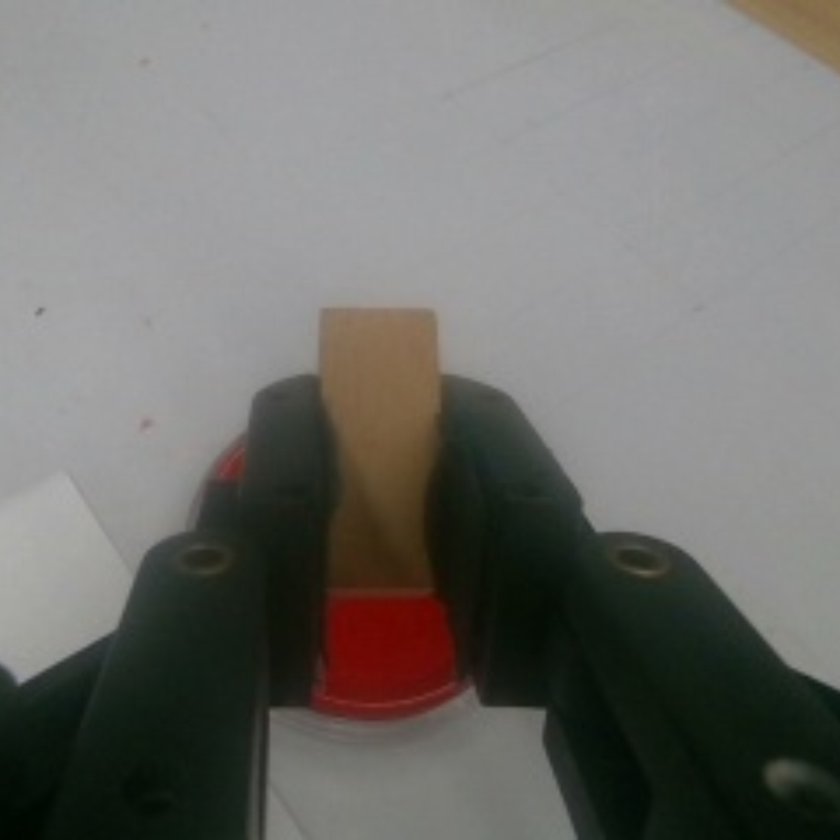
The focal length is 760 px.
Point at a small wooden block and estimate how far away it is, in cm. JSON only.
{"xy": [379, 435], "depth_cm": 9.6}
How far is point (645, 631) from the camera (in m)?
0.062
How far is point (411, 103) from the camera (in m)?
0.280
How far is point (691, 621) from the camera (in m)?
0.063
